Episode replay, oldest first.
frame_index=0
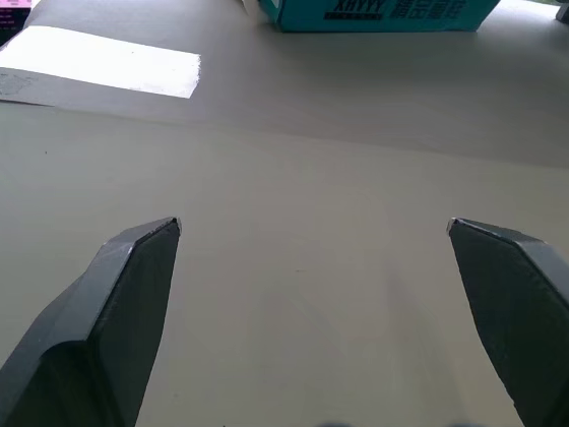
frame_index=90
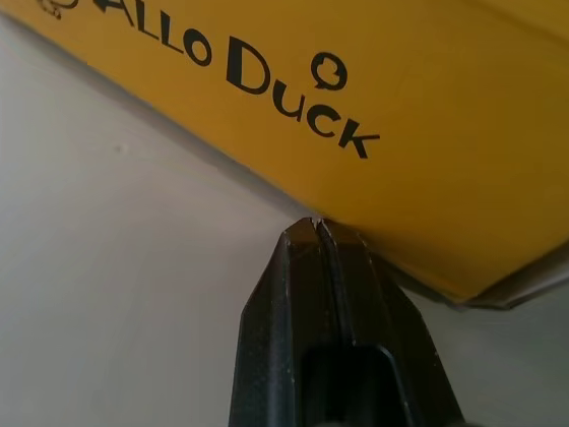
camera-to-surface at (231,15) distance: 3 inches
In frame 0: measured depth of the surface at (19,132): 7 inches
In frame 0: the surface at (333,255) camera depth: 6 inches
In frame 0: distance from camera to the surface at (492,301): 3 inches
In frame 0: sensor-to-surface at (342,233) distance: 7 inches
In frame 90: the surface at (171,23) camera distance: 3 inches
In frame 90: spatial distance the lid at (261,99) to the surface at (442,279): 2 inches
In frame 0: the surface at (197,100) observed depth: 9 inches
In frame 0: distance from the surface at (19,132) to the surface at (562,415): 8 inches
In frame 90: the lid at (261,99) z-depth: 3 inches
